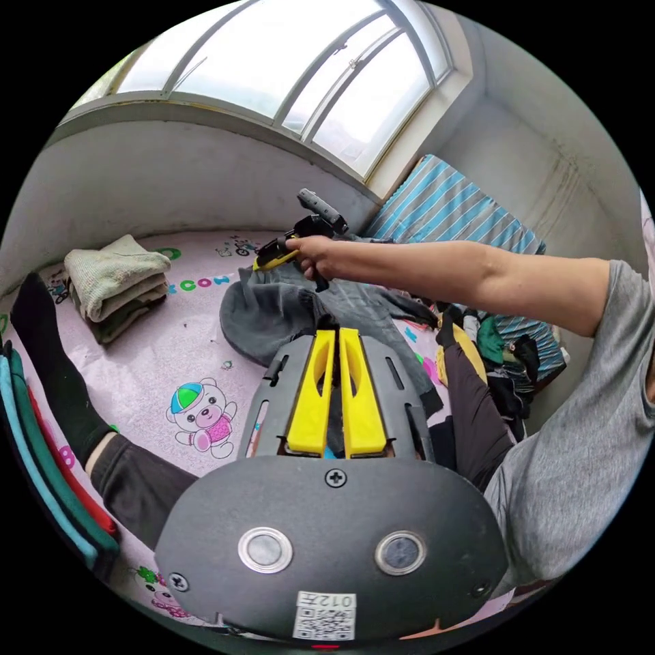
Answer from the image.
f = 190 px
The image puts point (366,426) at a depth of 6.9cm.
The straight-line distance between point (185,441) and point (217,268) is 53.2cm.
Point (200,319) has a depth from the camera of 42.0cm.
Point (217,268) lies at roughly 56.4cm from the camera.
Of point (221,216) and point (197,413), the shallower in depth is point (197,413).
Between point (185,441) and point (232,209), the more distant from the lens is point (232,209).
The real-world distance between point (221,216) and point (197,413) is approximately 82.6cm.
